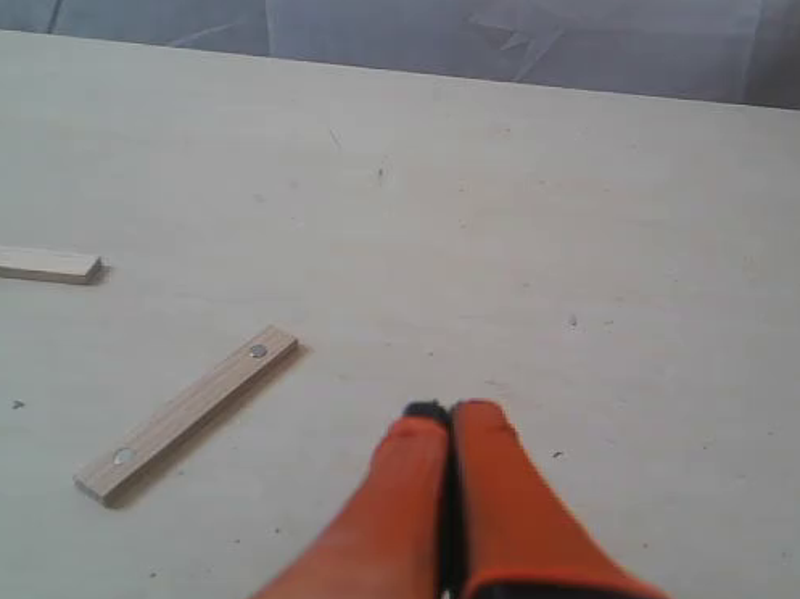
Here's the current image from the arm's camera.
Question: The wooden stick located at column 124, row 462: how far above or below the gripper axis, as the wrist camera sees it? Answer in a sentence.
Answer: Aligning the fingers with the wooden stick located at column 124, row 462, as seen in the wrist camera, takes a vertical move of 11.9 centimetres down.

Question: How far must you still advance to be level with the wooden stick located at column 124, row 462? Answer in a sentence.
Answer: Only counting the approach direction, the wooden stick located at column 124, row 462 is forward of the fingertip plane by 16.9 centimetres.

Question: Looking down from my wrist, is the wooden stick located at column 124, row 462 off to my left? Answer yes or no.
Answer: Yes

